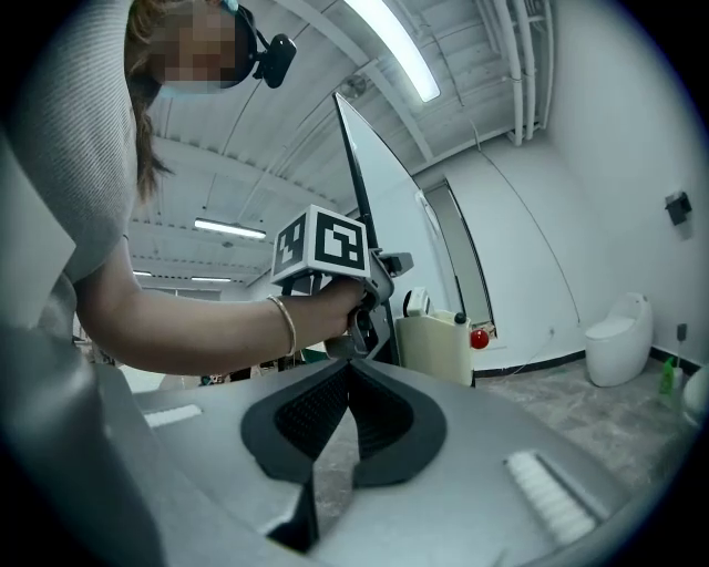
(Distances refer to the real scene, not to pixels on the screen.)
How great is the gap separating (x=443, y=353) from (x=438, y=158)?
2.31 meters

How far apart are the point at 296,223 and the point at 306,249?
0.04m

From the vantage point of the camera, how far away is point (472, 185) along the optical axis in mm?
1553

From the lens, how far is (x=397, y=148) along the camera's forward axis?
1.67 metres

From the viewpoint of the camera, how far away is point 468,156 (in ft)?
5.05

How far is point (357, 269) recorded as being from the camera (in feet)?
0.50

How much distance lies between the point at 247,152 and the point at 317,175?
0.88 meters

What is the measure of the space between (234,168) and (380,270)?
2.15 m

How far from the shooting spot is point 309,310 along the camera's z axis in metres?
0.15

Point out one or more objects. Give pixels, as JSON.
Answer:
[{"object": "board", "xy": [360, 199]}]

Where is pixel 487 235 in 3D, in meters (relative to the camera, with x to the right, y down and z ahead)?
(1.429, -0.461, 1.476)

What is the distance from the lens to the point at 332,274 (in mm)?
143

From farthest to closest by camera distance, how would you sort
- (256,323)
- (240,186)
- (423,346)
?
(240,186), (423,346), (256,323)

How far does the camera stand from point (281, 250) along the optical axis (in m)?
0.16

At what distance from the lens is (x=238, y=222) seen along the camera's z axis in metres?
2.39

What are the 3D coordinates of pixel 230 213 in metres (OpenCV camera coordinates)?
(-1.891, -1.010, 2.151)

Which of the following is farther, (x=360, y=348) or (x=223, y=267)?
(x=223, y=267)

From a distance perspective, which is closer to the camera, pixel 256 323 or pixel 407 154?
pixel 256 323
